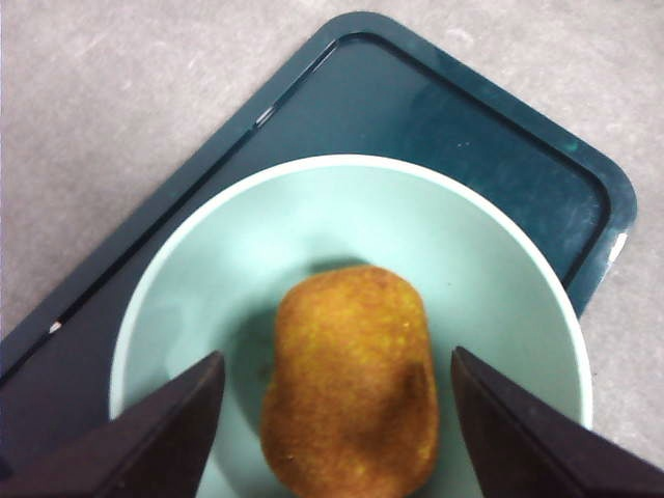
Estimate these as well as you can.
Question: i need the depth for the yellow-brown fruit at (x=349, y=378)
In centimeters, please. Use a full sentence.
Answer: The estimated depth of the yellow-brown fruit at (x=349, y=378) from the camera is 13.1 cm.

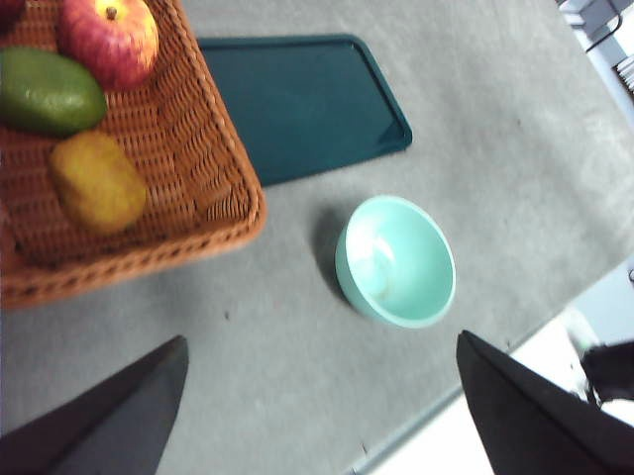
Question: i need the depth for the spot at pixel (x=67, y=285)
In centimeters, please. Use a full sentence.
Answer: The estimated depth of the spot at pixel (x=67, y=285) from the camera is 26.4 cm.

